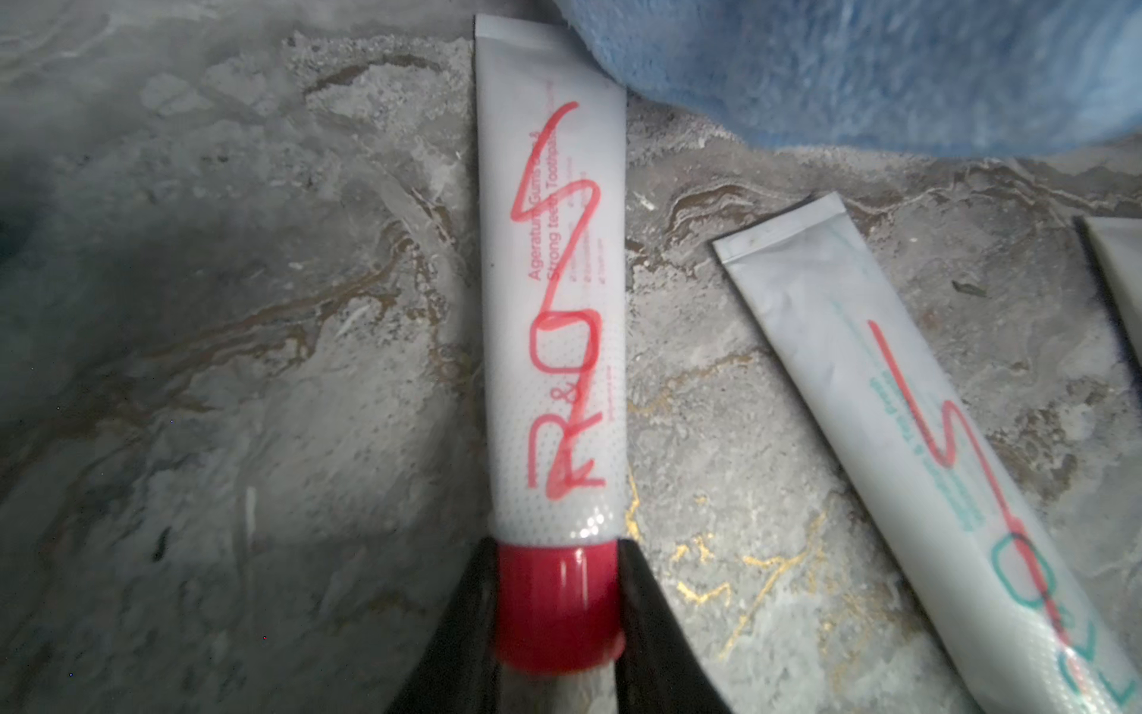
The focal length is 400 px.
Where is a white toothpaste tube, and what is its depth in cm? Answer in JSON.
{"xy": [1037, 653], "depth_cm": 9.5}
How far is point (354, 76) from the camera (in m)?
0.118
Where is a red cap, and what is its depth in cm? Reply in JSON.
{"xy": [557, 618], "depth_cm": 7.8}
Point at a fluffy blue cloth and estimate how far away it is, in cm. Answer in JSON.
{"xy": [946, 78], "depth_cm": 5.8}
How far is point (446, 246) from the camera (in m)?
0.113
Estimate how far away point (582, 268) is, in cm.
9.8
